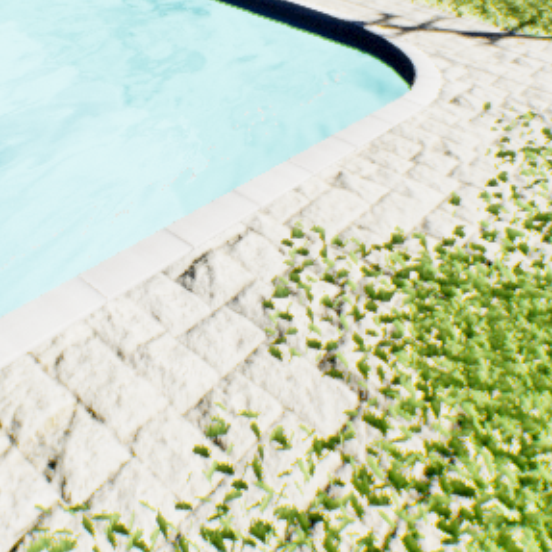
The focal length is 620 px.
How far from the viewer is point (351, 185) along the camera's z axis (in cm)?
568

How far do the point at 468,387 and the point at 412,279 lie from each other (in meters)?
0.97

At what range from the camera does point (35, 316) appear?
368 cm

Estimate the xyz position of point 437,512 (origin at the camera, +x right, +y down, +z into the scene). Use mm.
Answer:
(753, 1104, 3347)

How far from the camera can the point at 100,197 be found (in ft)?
31.7

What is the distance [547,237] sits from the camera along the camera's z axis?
5.51 metres

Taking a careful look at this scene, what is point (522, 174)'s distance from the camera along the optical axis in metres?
6.48

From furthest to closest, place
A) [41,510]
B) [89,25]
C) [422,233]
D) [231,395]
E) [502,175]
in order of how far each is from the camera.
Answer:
[89,25]
[502,175]
[422,233]
[231,395]
[41,510]

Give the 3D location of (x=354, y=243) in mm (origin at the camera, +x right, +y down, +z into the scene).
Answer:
(598, -291, 4987)

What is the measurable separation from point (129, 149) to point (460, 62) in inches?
233

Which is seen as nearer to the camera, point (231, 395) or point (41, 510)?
point (41, 510)

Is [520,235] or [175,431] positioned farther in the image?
[520,235]

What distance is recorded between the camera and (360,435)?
3.60 metres

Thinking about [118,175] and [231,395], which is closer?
[231,395]

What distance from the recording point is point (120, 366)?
11.8ft

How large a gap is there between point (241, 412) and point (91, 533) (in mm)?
973

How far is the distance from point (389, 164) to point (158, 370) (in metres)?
3.50

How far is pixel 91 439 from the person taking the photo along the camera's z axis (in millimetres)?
3211

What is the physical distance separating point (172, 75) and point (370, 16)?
4497 mm

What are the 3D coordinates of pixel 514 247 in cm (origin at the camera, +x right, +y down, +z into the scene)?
(190, -28, 529)

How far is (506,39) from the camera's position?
1053 centimetres

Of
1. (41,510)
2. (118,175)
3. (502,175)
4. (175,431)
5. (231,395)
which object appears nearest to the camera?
(41,510)

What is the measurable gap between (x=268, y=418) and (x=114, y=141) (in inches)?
353
